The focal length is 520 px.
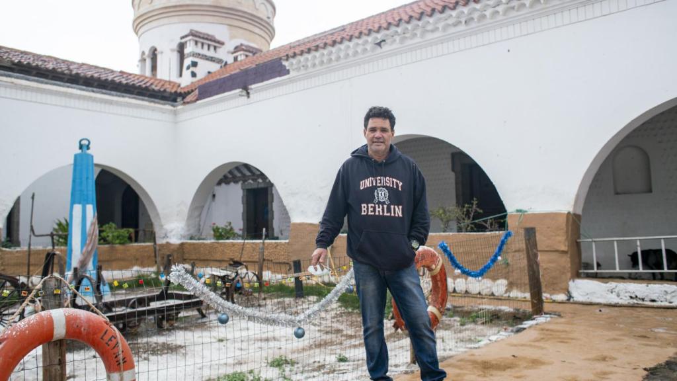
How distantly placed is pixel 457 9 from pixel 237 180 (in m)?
9.30

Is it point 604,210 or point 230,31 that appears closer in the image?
point 604,210

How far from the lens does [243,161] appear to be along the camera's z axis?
11336mm

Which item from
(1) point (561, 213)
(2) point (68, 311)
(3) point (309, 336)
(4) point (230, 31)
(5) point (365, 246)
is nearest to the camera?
(2) point (68, 311)

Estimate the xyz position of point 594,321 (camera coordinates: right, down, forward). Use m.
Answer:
(2.81, 1.43, 5.71)

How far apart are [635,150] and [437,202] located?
3893 millimetres

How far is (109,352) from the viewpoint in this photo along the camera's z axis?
2416 millimetres

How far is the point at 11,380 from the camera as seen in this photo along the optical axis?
4469 mm

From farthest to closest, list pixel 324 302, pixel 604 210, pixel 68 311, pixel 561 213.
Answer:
pixel 604 210 > pixel 561 213 > pixel 324 302 > pixel 68 311

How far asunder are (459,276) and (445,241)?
1.91 feet

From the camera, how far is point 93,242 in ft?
25.2

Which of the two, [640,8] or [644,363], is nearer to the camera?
[644,363]

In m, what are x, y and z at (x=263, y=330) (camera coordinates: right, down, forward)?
(-0.94, 1.76, 6.56)

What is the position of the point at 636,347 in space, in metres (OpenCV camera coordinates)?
(2.55, 1.35, 4.48)

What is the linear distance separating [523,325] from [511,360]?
59.8 inches

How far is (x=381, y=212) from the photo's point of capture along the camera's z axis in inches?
116

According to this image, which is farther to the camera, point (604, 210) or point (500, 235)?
point (604, 210)

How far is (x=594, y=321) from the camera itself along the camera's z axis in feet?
18.7

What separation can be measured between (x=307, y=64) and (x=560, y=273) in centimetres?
581

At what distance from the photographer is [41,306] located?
3.28 m

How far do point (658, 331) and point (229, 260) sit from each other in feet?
26.1

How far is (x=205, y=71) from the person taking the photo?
14938mm

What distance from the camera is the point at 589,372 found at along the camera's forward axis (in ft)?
12.3
